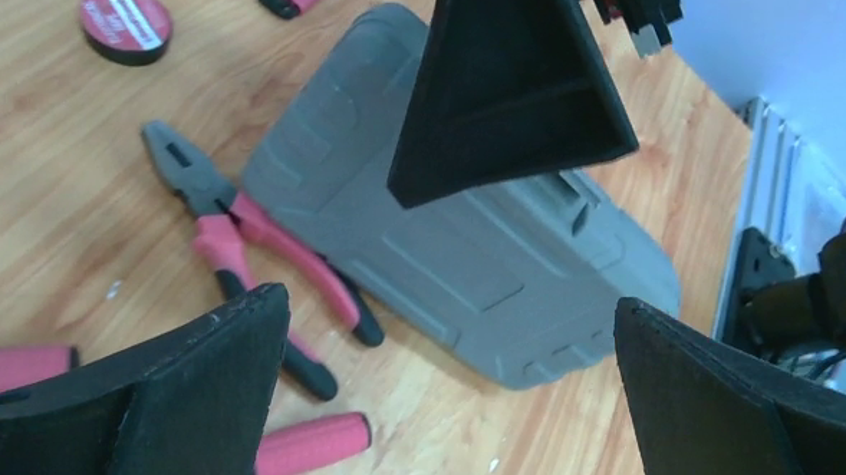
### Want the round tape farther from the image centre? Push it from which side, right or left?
right

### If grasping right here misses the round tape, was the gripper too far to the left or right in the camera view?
right

